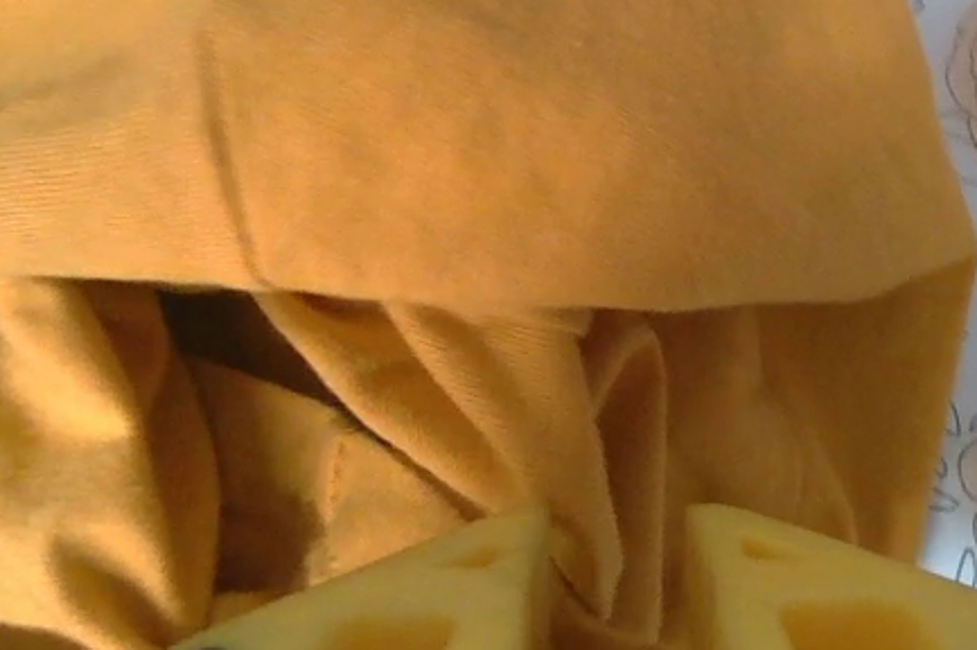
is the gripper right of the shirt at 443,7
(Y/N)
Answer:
Y.
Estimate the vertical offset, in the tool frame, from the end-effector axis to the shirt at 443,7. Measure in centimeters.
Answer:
In tool coordinates, the vertical delta from the gripper's pointing axis to the shirt at 443,7 is 4.9 centimeters up.
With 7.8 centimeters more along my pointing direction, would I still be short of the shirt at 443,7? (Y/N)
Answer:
N.
